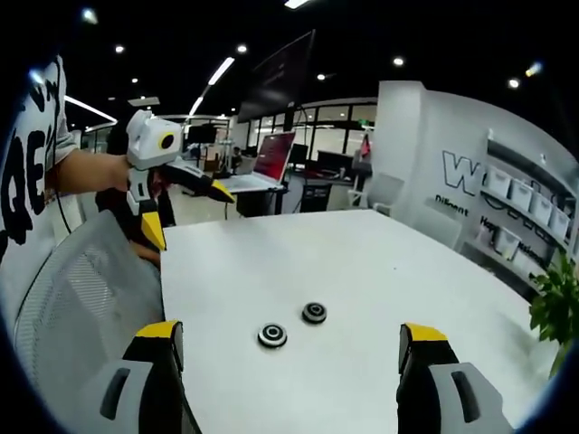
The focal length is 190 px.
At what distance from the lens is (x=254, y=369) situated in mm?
208

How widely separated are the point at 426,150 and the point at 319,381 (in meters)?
2.602

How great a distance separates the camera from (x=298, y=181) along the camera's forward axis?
7.170 feet

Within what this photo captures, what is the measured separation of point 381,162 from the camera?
219.8 centimetres

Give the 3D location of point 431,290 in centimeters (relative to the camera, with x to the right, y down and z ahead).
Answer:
(40.1, 17.2, 42.4)

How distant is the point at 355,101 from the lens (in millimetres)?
2871

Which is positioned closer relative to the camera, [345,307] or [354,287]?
[345,307]

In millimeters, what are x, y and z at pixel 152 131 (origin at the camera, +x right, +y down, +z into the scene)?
(-174, -125, 169)

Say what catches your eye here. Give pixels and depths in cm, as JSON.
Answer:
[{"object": "open laptop", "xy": [274, 155], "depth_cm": 80.9}]

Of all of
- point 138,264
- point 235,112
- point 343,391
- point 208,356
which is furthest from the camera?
point 235,112

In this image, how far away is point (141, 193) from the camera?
18.9 cm

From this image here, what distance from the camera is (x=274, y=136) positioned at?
84.3 cm

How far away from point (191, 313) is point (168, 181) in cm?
21.9

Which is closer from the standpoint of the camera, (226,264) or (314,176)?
(226,264)

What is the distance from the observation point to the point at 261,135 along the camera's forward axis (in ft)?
15.111

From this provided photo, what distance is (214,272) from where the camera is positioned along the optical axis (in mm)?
387

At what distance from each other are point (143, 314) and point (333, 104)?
443.9cm

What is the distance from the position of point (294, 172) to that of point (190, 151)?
2607mm
